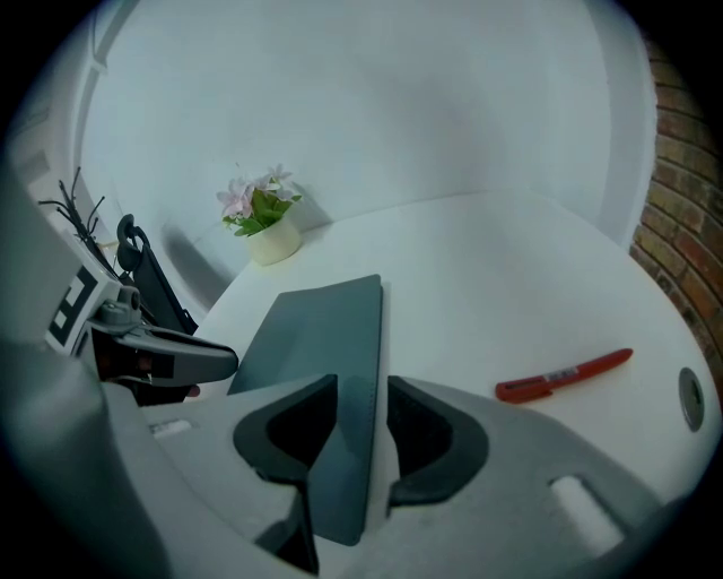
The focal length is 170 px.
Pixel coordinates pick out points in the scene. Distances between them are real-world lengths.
[request] Could you work out the distance between the spot at pixel (382, 182) and the spot at pixel (220, 250)? Tell me briefly.
[reply] Looks like 26.3 inches.
[request] The spot at pixel (220, 250) — depth? Answer in a sentence.
[reply] The camera is 22.6 inches from the spot at pixel (220, 250).
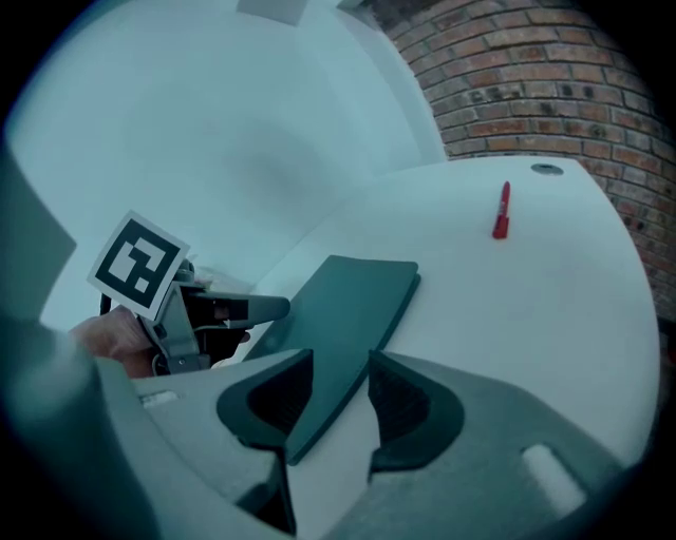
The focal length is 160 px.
[request] Could you work out the distance between the spot at pixel (392, 360) and the spot at pixel (331, 222)? Tell me briefly.
[reply] Looks like 15.8 inches.
[request] The spot at pixel (398, 259) — depth? Answer in a sentence.
[reply] The camera is 7.6 inches from the spot at pixel (398, 259).
